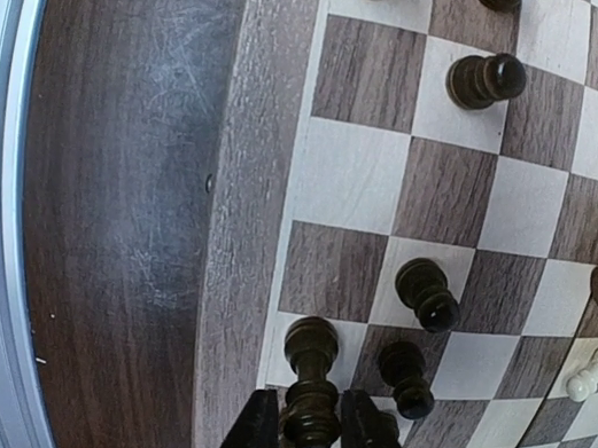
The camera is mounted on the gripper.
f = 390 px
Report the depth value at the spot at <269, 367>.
Close to 129 mm.
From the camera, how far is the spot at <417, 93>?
That's 104 mm.
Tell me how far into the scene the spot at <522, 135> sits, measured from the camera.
Estimated at 106 mm.
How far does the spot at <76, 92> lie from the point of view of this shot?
It's 128 mm away.
